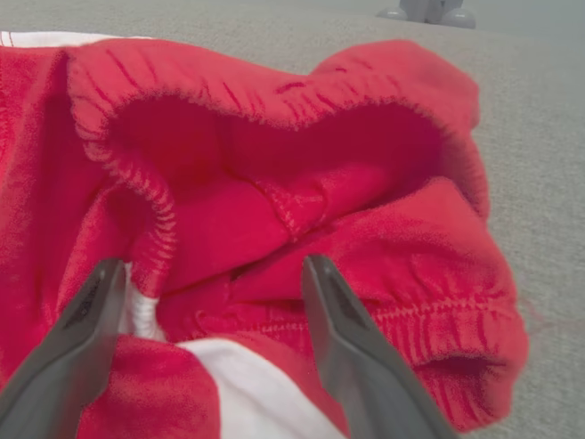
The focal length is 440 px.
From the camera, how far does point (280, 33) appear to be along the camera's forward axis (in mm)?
293

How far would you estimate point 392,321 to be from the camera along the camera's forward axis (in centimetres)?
11.5

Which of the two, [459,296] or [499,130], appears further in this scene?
[499,130]

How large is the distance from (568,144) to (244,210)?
0.178 m

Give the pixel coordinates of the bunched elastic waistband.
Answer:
(262,143)

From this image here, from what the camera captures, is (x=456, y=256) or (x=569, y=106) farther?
(x=569, y=106)

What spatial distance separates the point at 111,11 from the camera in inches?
12.36

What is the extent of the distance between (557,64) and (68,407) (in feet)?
1.040

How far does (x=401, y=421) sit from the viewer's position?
0.229 feet

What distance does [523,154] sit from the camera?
218mm

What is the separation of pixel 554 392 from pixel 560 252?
57mm

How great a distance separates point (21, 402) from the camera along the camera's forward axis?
0.198ft

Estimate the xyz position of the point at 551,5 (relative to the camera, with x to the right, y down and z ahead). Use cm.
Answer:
(28.4, -23.7, 52.6)

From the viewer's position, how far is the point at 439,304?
0.114 m

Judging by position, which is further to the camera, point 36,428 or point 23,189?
point 23,189

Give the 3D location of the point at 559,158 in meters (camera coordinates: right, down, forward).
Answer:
(0.117, -0.027, 0.218)

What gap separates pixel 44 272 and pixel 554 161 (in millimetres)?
213

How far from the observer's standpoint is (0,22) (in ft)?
0.962
